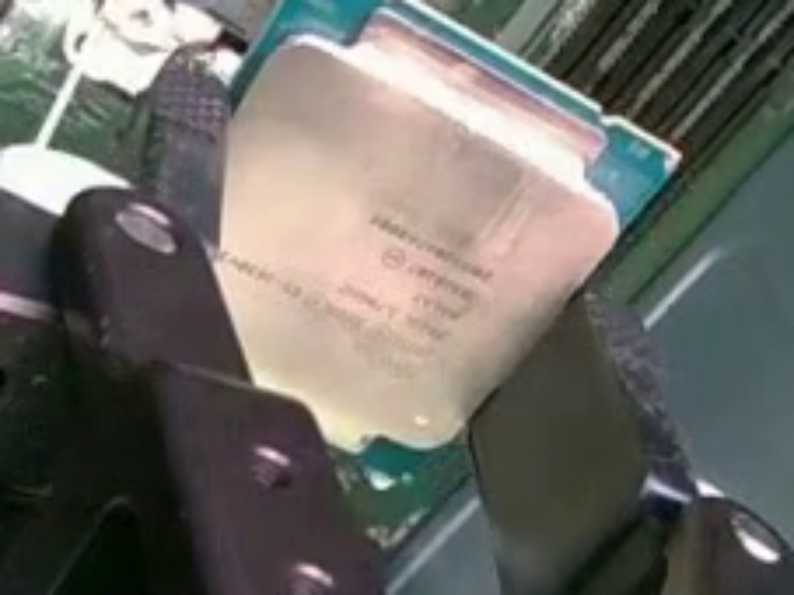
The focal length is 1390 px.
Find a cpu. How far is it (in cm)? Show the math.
Location: (417, 236)
Edges: (228, 134), (549, 321)
Apparent size = sqrt((549 - 228)^2 + (321 - 134)^2) = 371 px
Physical size: about 4.1 cm
Distance from the camera = focal length * physical size / apparent size = 1390 * 4.1 / 371 = 15.4 cm
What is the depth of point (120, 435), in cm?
9.0
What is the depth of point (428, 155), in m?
0.140
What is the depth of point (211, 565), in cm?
7.6
